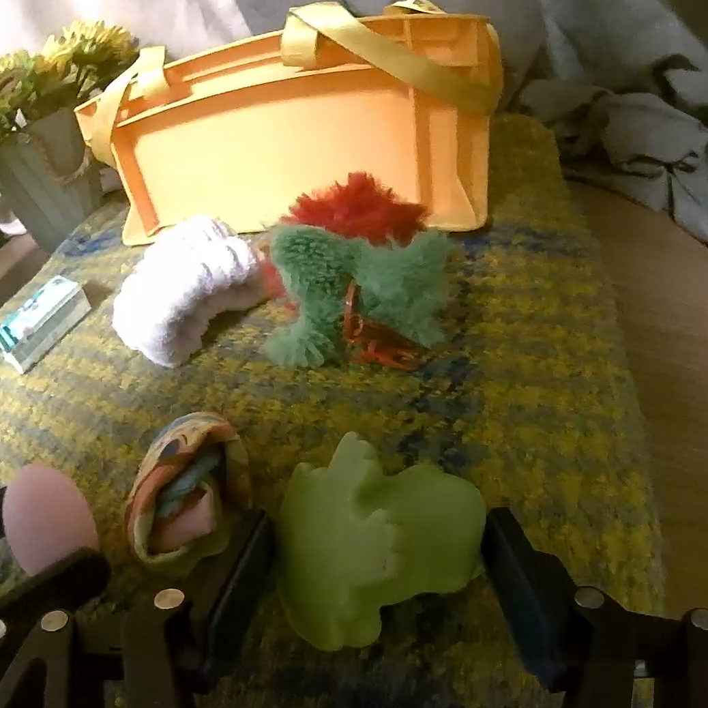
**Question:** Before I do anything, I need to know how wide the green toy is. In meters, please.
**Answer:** 0.042 m

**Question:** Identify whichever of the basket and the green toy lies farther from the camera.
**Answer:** the basket

